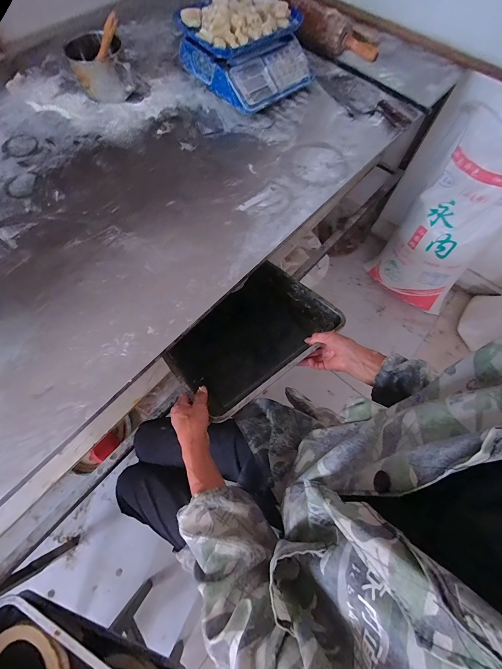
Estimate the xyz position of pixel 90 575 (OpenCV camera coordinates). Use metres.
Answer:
(-0.576, 0.864, 0.998)

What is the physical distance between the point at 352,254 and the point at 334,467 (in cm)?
133.0

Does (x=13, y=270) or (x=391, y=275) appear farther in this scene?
(x=391, y=275)

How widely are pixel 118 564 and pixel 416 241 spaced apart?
1.71 metres

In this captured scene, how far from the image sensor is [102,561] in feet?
3.37

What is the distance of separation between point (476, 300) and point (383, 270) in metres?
0.43

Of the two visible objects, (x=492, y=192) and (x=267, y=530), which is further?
(x=492, y=192)

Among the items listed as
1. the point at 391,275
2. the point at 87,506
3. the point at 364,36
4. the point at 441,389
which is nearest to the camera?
the point at 441,389

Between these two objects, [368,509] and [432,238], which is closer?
[368,509]

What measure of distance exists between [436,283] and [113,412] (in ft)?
4.56

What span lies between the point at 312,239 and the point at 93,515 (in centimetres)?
143.6

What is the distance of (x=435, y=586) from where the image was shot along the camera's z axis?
15.5cm

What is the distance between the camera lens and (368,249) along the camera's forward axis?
1.51 m

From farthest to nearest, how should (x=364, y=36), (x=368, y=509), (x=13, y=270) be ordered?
(x=364, y=36), (x=13, y=270), (x=368, y=509)

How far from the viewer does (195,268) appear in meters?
0.56

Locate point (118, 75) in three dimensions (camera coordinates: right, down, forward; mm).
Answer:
(-345, -674, 723)

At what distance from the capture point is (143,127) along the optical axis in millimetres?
734

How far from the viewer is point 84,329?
19.89 inches

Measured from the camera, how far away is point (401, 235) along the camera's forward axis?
1217mm

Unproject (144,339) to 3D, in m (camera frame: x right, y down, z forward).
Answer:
(-0.189, 0.010, 0.494)

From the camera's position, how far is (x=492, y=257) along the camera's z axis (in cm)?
117.6

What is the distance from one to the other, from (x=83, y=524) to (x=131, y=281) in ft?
3.52

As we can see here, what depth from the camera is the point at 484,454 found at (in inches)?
7.00
